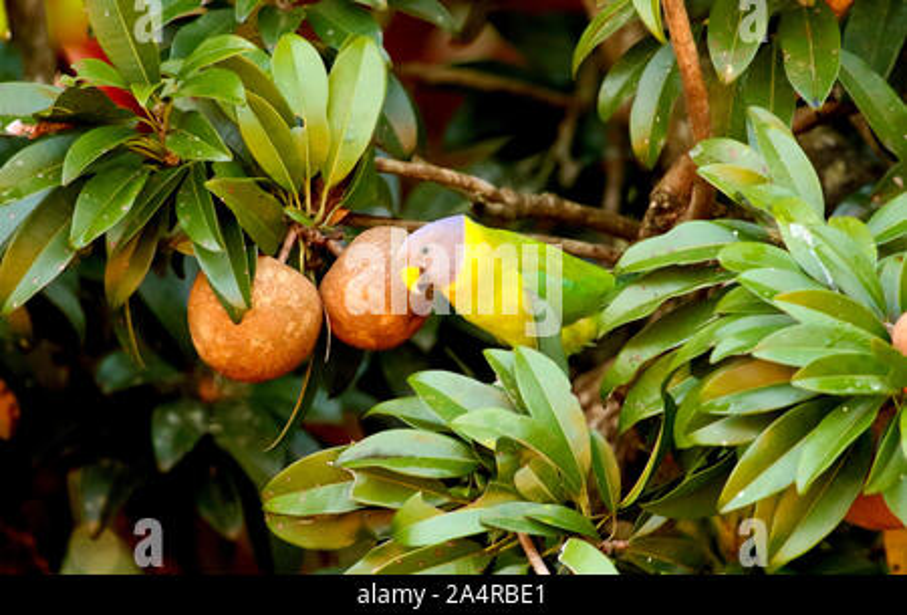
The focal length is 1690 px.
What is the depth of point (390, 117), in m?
0.944
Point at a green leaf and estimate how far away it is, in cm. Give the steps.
Location: (353, 105)
Edge pixels: (335, 184), (365, 37)
Size in pixels = √((365 - 335)² + (184 - 37)²) = 150 px
True size ≈ 7.4 cm
Distance = focal length · true size / size in pixels = 1690 · 7.4 / 150 = 83.4 cm
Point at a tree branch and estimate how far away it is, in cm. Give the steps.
Location: (514, 198)
Edge pixels: (375, 162), (637, 232)
Size in pixels = √((637 - 375)² + (232 - 162)²) = 271 px
True size ≈ 15.3 cm
Distance = focal length · true size / size in pixels = 1690 · 15.3 / 271 = 95.4 cm
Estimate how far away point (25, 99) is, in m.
0.800
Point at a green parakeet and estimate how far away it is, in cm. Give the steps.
Location: (506, 281)
Edge pixels: (402, 247), (599, 311)
Size in pixels = √((599 - 402)² + (311 - 247)²) = 207 px
True size ≈ 10.6 cm
Distance = focal length · true size / size in pixels = 1690 · 10.6 / 207 = 86.5 cm
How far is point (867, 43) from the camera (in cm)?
90.7
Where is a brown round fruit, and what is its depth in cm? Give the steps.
Location: (258, 327)
Edge pixels: (196, 345), (319, 303)
Size in pixels = √((319 - 196)² + (345 - 303)²) = 130 px
True size ≈ 6.2 cm
Distance = focal length · true size / size in pixels = 1690 · 6.2 / 130 = 80.6 cm
